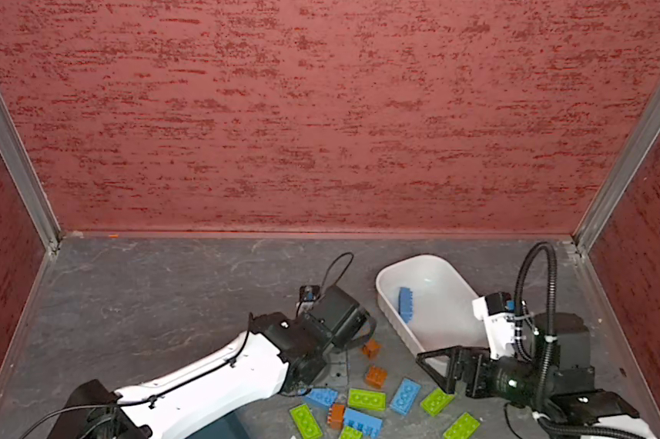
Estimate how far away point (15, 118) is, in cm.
106.2
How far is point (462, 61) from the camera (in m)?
0.96
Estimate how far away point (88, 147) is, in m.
1.11
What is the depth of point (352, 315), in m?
0.69
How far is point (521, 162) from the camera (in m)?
1.13
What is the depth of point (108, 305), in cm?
111.8
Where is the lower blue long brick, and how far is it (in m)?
(366, 424), 0.930 m
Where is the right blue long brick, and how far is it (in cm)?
(408, 390), 99.7 cm
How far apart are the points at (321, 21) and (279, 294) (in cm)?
51.1
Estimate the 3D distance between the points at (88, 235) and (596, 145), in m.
1.10
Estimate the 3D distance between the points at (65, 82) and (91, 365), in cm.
51.4
